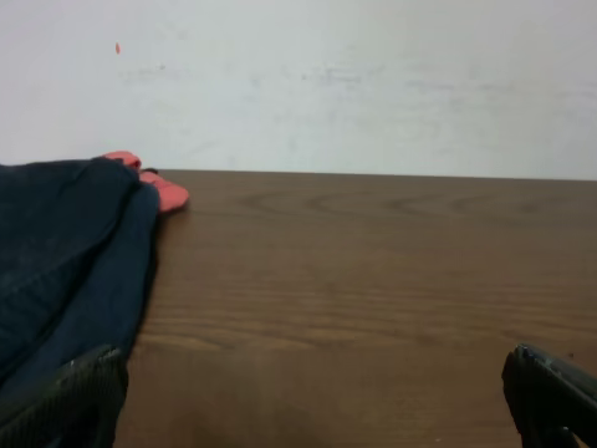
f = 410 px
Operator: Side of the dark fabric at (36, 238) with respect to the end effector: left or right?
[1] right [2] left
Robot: [2] left
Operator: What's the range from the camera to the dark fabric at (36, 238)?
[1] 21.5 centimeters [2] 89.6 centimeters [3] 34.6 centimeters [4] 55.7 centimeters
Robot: [3] 34.6 centimeters
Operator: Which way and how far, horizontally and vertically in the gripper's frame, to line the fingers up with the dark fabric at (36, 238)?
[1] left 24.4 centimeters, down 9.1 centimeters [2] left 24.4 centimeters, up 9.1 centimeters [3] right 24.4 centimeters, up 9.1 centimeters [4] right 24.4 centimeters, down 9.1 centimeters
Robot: [1] left 24.4 centimeters, down 9.1 centimeters
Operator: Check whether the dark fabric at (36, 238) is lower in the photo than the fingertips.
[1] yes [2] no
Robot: [2] no
